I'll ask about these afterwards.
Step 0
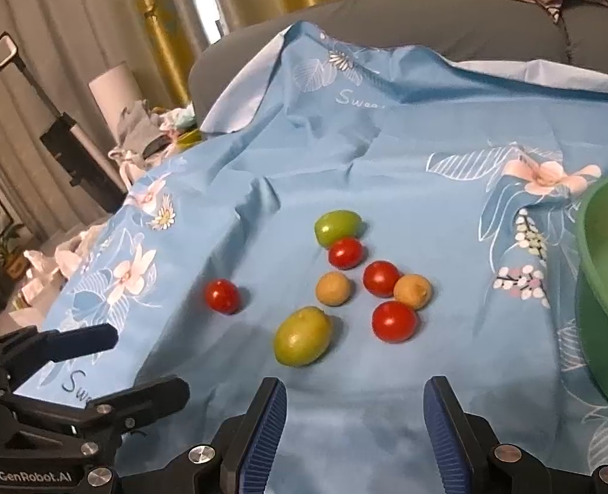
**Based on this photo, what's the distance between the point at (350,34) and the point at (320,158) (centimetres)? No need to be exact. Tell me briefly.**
Somewhere around 31 centimeters.

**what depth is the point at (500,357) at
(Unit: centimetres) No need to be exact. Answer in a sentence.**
That's 18 centimeters.

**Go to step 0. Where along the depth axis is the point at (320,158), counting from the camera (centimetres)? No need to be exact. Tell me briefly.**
Maybe 42 centimeters.

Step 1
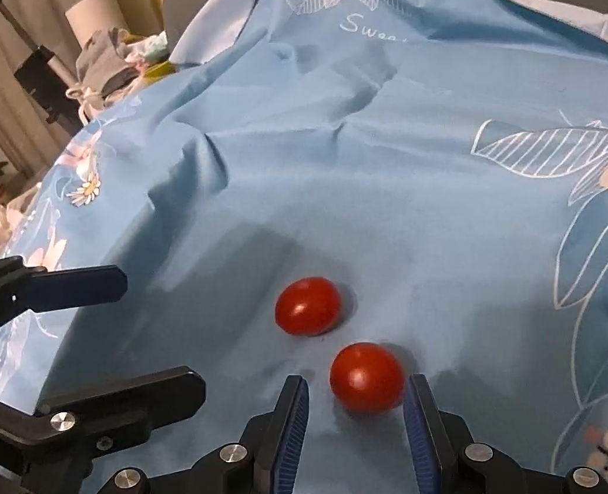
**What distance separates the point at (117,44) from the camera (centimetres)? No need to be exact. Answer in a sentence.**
The point at (117,44) sits about 57 centimeters away.

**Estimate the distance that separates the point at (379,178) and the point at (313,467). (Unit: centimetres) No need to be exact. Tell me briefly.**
~16 centimeters

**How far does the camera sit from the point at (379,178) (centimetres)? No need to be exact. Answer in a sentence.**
The depth is 21 centimeters.

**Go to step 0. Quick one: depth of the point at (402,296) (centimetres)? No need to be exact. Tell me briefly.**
24 centimeters from the camera.

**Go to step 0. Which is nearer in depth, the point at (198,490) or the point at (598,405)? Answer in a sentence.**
The nearer one is the point at (198,490).

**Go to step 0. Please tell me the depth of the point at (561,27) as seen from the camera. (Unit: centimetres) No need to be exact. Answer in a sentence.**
Its depth is about 42 centimeters.

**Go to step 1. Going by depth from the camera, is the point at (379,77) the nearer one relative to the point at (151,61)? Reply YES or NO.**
YES

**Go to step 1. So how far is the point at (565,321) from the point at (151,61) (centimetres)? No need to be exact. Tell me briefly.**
Somewhere around 75 centimeters.

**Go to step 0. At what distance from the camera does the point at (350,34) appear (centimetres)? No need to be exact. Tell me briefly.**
Depth: 56 centimeters.

